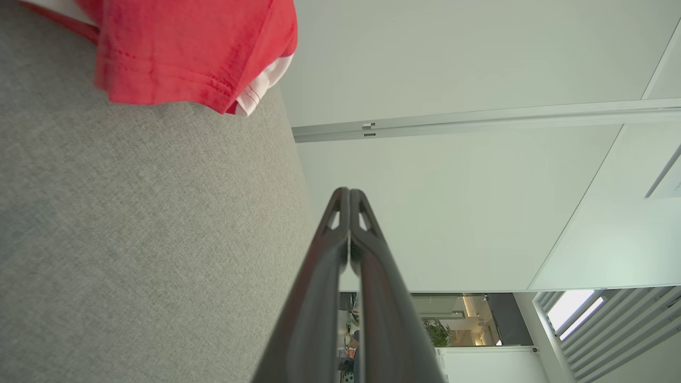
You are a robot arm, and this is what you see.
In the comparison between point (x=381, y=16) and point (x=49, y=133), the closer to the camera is point (x=49, y=133).
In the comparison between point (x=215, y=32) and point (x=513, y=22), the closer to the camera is point (x=215, y=32).
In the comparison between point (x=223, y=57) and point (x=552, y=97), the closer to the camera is point (x=223, y=57).
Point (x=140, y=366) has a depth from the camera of 5 inches.
